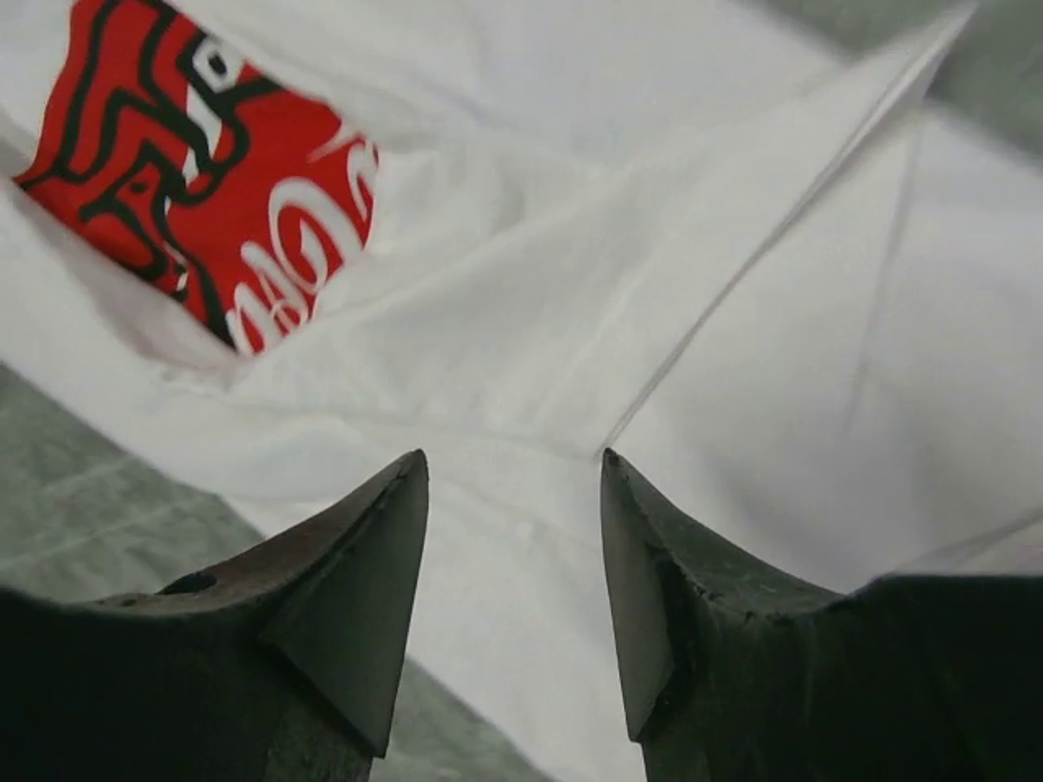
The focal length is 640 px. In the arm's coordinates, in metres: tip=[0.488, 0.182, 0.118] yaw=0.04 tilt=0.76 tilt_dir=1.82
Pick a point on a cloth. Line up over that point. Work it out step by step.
Cloth: pixel (686, 243)
Spot straight below the gripper: (572, 401)
Offset right in the image ≈ 0.040 m
Offset up in the image ≈ 0.056 m
Image right, in the arm's axes = (cos(yaw), sin(yaw)) = (cos(0.04), sin(0.04)) = (0.999, 0.040)
Image up, in the arm's axes = (-sin(yaw), cos(yaw)) = (-0.040, 0.999)
Move = offset right × image right + offset up × image up = 0.040 × (0.999, 0.040) + 0.056 × (-0.040, 0.999) = (0.038, 0.058) m
Target = tip + move = (0.488, 0.182) + (0.038, 0.058) = (0.526, 0.240) m
Distance to move = √(0.038² + 0.058²) = 0.069 m
Lined up before the move (within 0.02 m)? 0.069 ≥ 0.02, so no
